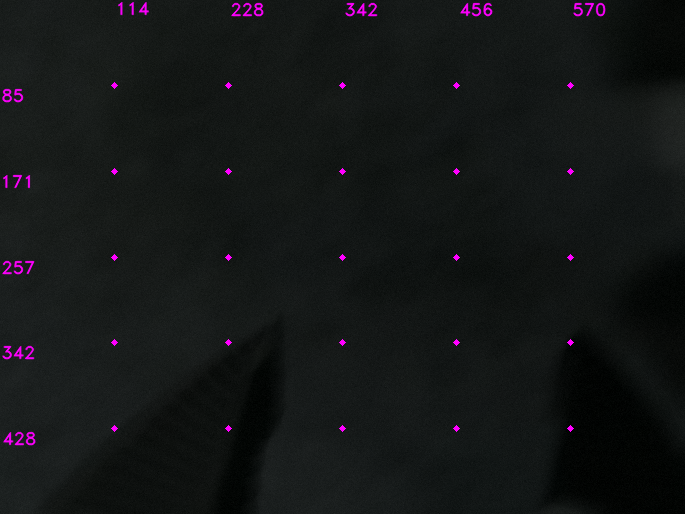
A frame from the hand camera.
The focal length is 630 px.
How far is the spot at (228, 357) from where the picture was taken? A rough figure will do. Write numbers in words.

One hundred eleven millimetres.

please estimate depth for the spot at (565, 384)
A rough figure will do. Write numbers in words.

One hundred seven millimetres.

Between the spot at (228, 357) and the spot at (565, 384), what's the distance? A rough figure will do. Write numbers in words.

Fifty-eight millimetres.

